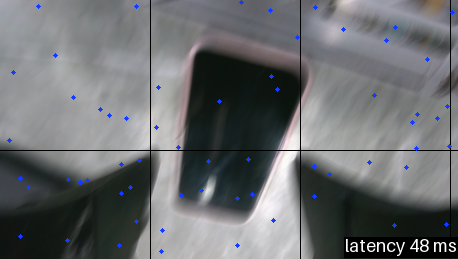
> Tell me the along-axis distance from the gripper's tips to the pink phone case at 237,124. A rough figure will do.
roughly 3 cm
